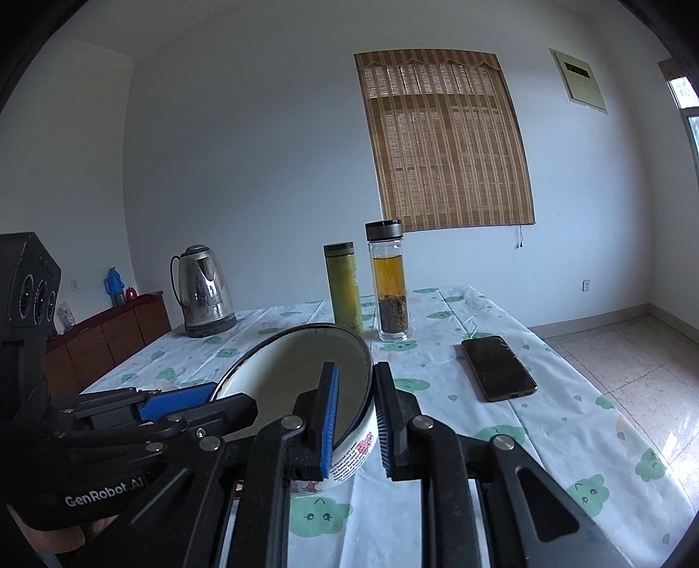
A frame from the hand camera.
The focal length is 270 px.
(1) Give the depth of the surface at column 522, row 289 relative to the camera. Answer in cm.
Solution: 175.7 centimetres.
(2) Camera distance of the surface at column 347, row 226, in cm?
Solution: 178.8 centimetres.
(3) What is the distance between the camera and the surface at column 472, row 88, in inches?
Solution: 55.1 inches.
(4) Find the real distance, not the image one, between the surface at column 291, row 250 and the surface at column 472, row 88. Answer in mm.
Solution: 1892 millimetres.
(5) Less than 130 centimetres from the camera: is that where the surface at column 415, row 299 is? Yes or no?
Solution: Yes.
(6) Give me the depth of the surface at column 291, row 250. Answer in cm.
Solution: 186.2 centimetres.
